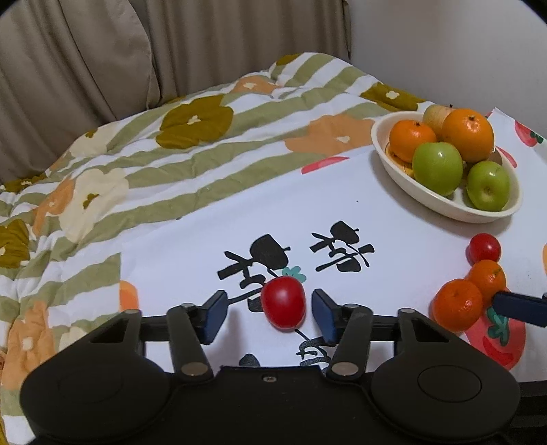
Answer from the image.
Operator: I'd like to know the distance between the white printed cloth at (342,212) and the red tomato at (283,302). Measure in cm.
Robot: 11.2
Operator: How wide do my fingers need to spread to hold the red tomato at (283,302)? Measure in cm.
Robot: 2.9
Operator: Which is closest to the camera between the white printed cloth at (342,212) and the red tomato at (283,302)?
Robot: red tomato
